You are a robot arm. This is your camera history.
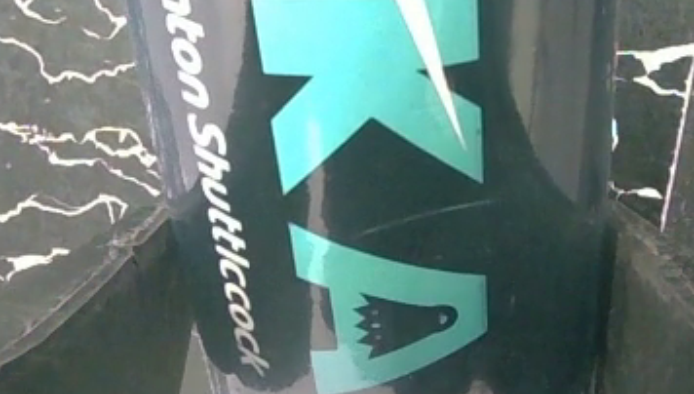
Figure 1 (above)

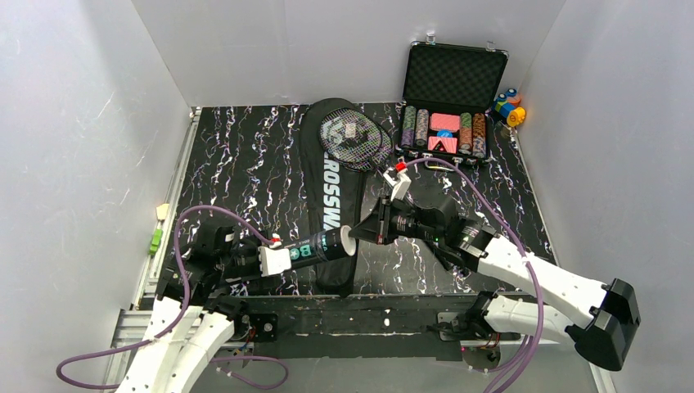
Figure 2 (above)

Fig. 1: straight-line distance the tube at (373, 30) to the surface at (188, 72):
2.3 centimetres
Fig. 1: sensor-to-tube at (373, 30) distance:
8.6 centimetres
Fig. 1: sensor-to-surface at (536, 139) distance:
9.6 centimetres
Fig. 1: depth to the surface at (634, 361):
12.2 centimetres
